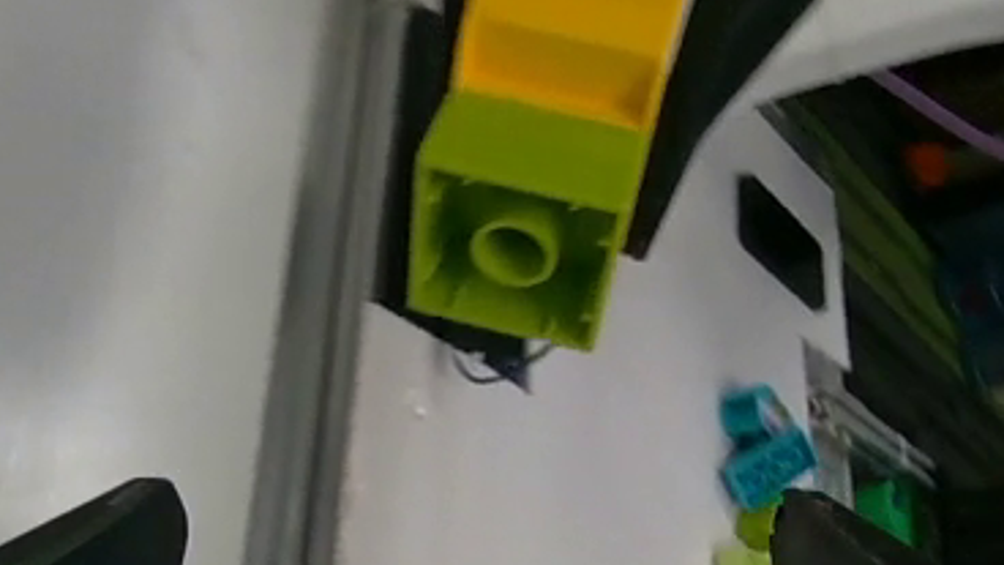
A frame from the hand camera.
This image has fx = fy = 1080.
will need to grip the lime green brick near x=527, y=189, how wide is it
32 millimeters
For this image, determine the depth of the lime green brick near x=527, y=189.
154 millimeters
